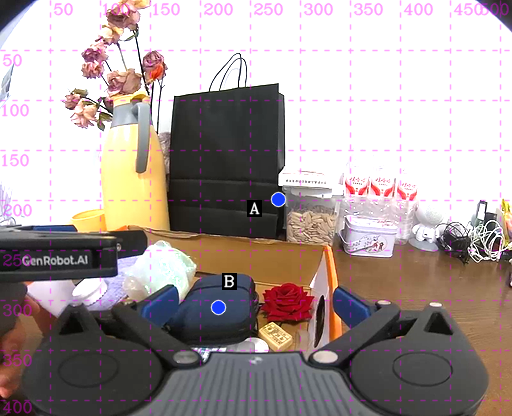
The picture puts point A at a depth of 46 centimetres.
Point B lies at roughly 18 centimetres from the camera.
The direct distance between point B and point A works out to 32 centimetres.
